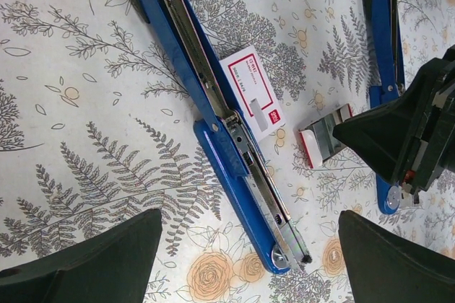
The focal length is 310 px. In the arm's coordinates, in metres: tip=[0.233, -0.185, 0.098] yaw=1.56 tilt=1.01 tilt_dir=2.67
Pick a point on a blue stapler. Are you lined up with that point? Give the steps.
Blue stapler: at (222, 131)
Going straight down, the gripper lands at: (178, 201)
Error right in the picture ≈ 0.020 m
Error up in the picture ≈ 0.048 m
Picture right, in the arm's axes = (cos(yaw), sin(yaw)) = (cos(1.56), sin(1.56)) = (0.011, 1.000)
Picture up, in the arm's axes = (-sin(yaw), cos(yaw)) = (-1.000, 0.011)
Move = error right * picture right + error up * picture up = 0.020 * (0.011, 1.000) + 0.048 * (-1.000, 0.011) = (-0.048, 0.021) m
New position = tip + move = (0.233, -0.185) + (-0.048, 0.021) = (0.185, -0.164) m
Length of the move = sqrt((-0.048)^2 + 0.021^2) = 0.052 m
Lined up (within 0.02 m)? 0.052 >= 0.02, so no
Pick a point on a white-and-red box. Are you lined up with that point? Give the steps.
White-and-red box: at (241, 65)
Going straight down, the gripper lands at: (178, 201)
Error right in the picture ≈ 0.044 m
Error up in the picture ≈ 0.102 m
Picture right, in the arm's axes = (cos(yaw), sin(yaw)) = (cos(1.56), sin(1.56)) = (0.011, 1.000)
Picture up, in the arm's axes = (-sin(yaw), cos(yaw)) = (-1.000, 0.011)
Move = error right * picture right + error up * picture up = 0.044 * (0.011, 1.000) + 0.102 * (-1.000, 0.011) = (-0.102, 0.045) m
New position = tip + move = (0.233, -0.185) + (-0.102, 0.045) = (0.131, -0.140) m
Length of the move = sqrt((-0.102)^2 + 0.045^2) = 0.111 m
Lined up (within 0.02 m)? 0.111 >= 0.02, so no
